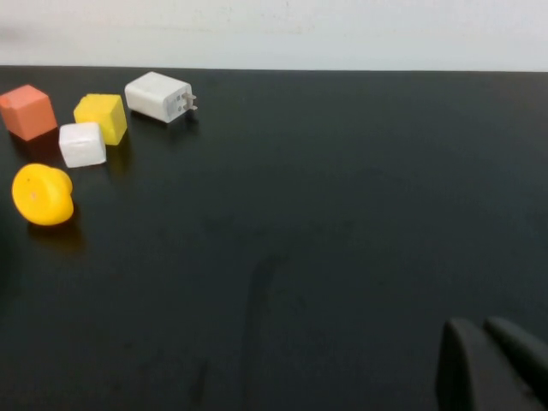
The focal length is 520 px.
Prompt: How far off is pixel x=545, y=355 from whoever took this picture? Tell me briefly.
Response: The camera sees pixel x=545, y=355 at a depth of 10 centimeters.

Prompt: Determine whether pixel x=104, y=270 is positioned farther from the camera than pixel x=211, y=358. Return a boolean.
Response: true

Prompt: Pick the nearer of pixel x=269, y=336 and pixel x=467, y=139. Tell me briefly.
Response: Of pixel x=269, y=336 and pixel x=467, y=139, the shallower in depth is pixel x=269, y=336.

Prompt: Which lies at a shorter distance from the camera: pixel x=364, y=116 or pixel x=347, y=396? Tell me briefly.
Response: Between pixel x=364, y=116 and pixel x=347, y=396, the one that comes first in depth is pixel x=347, y=396.

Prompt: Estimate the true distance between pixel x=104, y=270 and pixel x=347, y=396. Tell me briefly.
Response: The distance from pixel x=104, y=270 to pixel x=347, y=396 is 19 centimeters.

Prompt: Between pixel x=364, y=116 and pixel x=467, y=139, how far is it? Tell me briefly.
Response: Pixel x=467, y=139 and pixel x=364, y=116 are 11 centimeters apart.

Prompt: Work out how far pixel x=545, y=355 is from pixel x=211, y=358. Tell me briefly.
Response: The distance from pixel x=545, y=355 to pixel x=211, y=358 is 25 centimeters.

